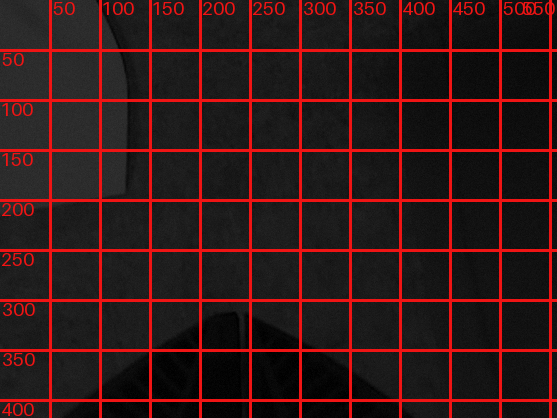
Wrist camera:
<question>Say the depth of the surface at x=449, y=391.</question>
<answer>Approximately 233 millimeters</answer>
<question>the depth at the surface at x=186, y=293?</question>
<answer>Approximately 254 millimeters</answer>
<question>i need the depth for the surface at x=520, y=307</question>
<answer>Approximately 223 millimeters</answer>
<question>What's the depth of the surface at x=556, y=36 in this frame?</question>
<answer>Approximately 225 millimeters</answer>
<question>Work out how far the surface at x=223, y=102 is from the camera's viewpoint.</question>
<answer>Approximately 250 millimeters</answer>
